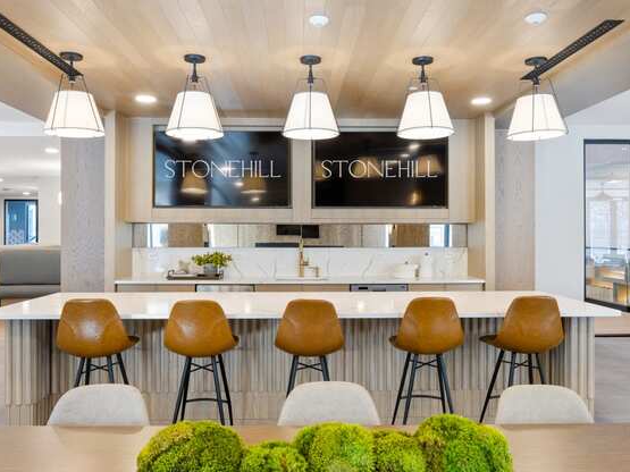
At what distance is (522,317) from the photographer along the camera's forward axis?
124 inches

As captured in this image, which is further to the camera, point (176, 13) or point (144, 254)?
point (144, 254)

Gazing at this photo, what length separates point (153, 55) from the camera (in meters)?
3.58

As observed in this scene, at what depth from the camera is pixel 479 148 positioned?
5.46 meters

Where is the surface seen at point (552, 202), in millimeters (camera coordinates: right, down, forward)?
(2868, -405, 6440)

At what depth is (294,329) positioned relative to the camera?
306cm

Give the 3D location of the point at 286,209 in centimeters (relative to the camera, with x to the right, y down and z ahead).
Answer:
(-30, -28, 559)

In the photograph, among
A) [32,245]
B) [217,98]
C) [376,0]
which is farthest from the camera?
[32,245]

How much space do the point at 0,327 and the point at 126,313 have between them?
5637 millimetres

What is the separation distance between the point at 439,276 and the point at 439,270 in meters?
0.08

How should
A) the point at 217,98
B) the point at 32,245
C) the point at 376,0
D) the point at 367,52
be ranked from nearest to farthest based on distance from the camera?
the point at 376,0
the point at 367,52
the point at 217,98
the point at 32,245

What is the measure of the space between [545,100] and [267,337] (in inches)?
93.2

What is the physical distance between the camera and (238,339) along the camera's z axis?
3.39 meters

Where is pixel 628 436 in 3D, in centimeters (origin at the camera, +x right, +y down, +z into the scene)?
(94, 60, 160)

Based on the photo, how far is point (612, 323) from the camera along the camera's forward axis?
7230 mm

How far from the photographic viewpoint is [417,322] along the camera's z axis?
10.2 feet

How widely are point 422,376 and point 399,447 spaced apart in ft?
9.32

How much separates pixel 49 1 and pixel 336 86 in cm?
223

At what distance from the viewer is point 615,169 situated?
687cm

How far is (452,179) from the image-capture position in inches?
221

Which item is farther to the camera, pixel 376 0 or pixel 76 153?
pixel 76 153

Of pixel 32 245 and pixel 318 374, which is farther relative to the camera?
pixel 32 245

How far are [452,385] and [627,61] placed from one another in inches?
97.0
